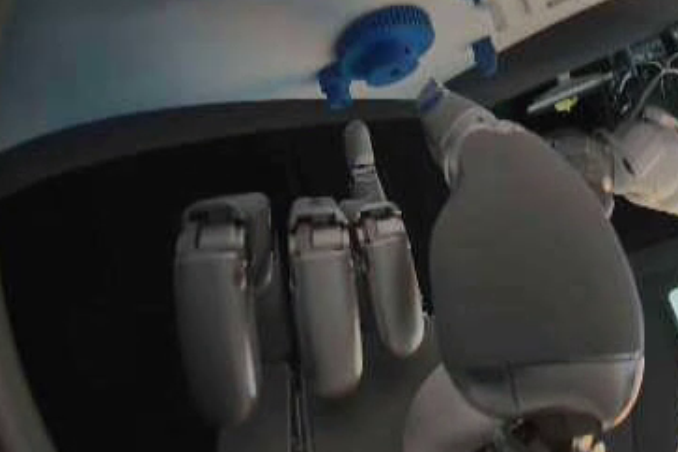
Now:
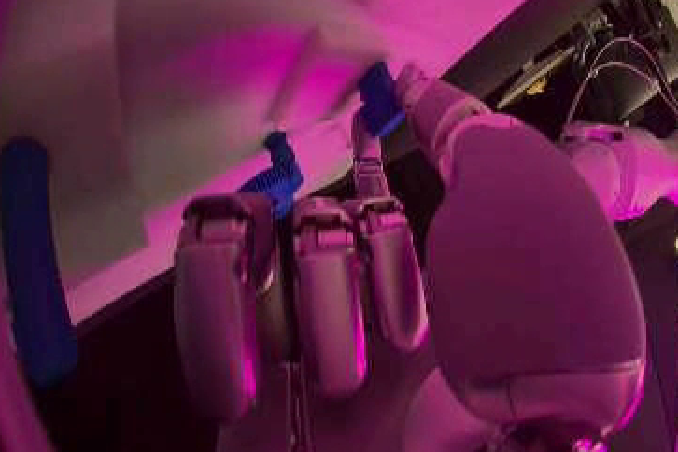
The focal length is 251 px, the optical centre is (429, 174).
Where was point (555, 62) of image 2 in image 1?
[590, 84]
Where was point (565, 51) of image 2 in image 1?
[602, 75]
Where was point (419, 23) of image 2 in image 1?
out of view
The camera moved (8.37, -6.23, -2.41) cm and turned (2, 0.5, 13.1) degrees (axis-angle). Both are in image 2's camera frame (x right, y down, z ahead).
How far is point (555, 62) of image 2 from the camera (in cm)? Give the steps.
Match in image 1: (590, 84)
Lens distortion: too large to triangulate
Estimated depth ≈ 128.2 cm
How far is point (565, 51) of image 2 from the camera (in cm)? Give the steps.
Match in image 1: (602, 75)
Lens distortion: too large to triangulate
Estimated depth ≈ 125.3 cm
